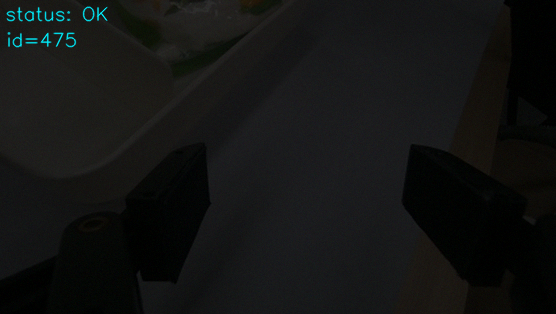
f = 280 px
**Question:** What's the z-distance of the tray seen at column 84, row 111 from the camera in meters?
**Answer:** 0.161 m

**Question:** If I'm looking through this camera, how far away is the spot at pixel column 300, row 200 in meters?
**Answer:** 0.172 m

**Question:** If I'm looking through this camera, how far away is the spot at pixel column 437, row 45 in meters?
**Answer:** 0.286 m

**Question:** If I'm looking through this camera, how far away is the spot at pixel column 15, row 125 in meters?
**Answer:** 0.148 m

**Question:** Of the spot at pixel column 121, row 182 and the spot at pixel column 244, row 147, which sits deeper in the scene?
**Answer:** the spot at pixel column 244, row 147

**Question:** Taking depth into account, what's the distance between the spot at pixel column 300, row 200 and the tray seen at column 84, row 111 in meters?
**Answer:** 0.135 m

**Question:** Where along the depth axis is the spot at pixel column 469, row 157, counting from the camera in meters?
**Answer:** 0.231 m

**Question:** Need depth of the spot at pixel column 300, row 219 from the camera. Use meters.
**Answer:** 0.167 m

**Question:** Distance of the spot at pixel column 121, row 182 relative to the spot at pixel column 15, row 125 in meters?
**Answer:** 0.078 m

